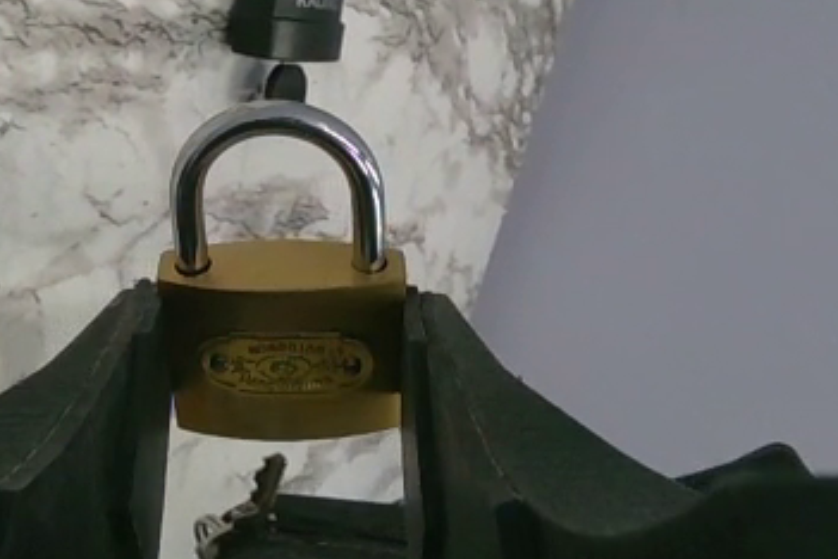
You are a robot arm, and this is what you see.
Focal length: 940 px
Input: Figure out whether the brass padlock at 282,328 or the black padlock at 287,13 is nearer the camera.
Output: the brass padlock
Input: I'm curious how wide the brass padlock at 282,328 is.
Output: 3.6 centimeters
Input: If you stretched a string from the brass padlock at 282,328 straight to the black padlock at 287,13, how long would it be?
Output: 24.5 centimeters
